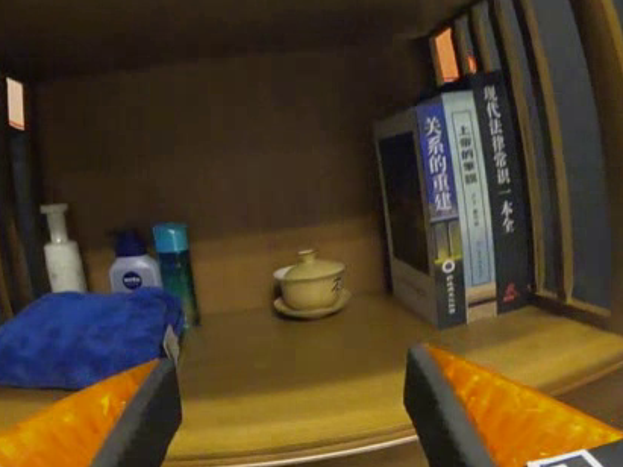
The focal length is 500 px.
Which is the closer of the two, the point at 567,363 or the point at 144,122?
the point at 567,363

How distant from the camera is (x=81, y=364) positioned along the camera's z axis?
0.415 metres

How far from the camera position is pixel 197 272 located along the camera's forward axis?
0.699m

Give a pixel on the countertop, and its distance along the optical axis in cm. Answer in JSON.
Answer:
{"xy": [294, 385], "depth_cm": 42.5}

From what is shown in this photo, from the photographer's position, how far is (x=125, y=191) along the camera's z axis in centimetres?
66.6

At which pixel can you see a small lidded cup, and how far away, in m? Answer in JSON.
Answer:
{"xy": [309, 282], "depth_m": 0.621}

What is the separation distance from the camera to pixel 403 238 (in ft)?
2.029

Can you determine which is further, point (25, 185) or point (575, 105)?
point (575, 105)

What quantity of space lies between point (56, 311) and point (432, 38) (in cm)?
65.6

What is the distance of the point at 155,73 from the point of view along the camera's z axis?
2.129ft

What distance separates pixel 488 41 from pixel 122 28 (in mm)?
422

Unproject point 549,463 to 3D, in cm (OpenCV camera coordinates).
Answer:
(4.5, 5.2, 7.7)

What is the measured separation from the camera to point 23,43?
43.8 cm

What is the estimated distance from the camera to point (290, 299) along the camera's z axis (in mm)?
638

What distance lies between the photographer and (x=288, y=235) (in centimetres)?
71.2

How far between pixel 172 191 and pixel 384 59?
38.5cm

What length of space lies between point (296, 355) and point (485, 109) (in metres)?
0.360

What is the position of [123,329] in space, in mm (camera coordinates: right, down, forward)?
(-179, 112, 451)

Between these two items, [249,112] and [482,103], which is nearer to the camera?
[482,103]

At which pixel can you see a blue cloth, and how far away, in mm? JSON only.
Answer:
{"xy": [78, 335], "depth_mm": 438}
